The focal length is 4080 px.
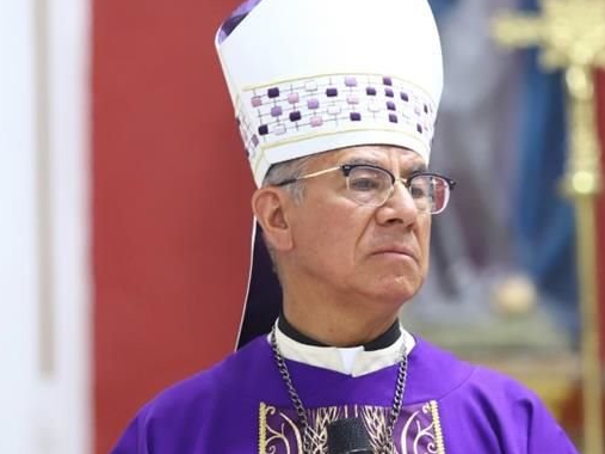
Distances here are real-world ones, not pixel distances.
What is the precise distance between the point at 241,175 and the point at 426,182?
6681 mm

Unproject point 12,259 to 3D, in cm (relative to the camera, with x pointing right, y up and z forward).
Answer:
(-92, -10, 1302)

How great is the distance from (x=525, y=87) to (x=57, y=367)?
1783 mm

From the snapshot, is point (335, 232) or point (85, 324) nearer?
point (335, 232)

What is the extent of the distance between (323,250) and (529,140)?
20.9ft

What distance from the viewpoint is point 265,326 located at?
7220mm

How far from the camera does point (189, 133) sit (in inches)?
525

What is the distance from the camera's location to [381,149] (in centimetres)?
664

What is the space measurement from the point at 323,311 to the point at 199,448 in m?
0.31

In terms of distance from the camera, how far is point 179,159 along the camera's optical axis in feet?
43.8

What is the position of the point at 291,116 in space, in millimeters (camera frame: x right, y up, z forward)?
(-18, 184, 6803)

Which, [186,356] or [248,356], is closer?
[248,356]

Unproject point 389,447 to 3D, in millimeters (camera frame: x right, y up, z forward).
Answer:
(142, -358, 6626)

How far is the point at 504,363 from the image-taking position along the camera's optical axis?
40.8 feet

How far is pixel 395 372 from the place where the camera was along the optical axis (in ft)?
22.4

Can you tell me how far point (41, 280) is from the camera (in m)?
13.2

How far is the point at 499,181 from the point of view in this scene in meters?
13.0

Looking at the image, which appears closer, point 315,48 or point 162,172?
point 315,48

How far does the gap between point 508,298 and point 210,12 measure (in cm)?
147

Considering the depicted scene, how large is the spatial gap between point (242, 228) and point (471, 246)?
0.82m

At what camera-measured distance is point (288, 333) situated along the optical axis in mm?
6872
